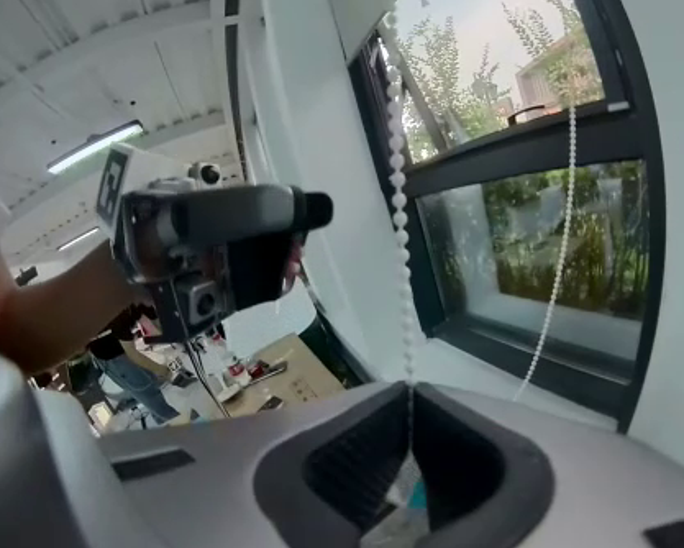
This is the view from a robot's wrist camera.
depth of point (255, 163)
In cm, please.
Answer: 328.7 centimeters
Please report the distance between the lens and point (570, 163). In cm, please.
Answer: 27.6 centimeters
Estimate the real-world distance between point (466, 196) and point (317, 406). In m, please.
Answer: 0.840 meters
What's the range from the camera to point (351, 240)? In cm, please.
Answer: 83.0 centimeters
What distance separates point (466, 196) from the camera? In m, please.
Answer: 0.739 meters
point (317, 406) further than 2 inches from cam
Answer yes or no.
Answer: Yes
